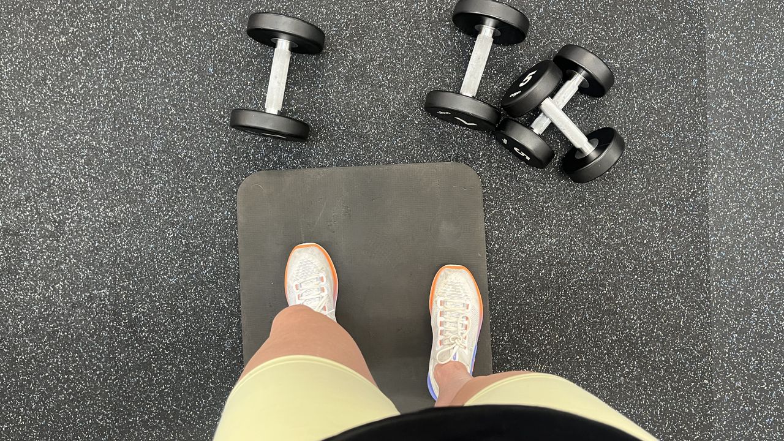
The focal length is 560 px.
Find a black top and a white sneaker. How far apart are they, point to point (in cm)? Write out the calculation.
Black top: pixel (486, 424), depth ≈ 59.1 cm
White sneaker: pixel (454, 320), depth ≈ 103.3 cm
Offset across the image ≈ 3.5 cm
Depth offset = 103.3 − 59.1 = 44.2 cm
Straight-line distance = √(offset across the image² + depth offset²) = √(3.5² + 44.2²) = 44.3 cm
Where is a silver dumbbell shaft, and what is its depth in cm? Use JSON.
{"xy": [278, 77], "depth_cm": 100.6}
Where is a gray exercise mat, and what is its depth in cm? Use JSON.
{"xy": [366, 256], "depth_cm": 106.2}
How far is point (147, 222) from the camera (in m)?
1.065
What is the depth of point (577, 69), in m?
1.018
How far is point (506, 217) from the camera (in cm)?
107.2
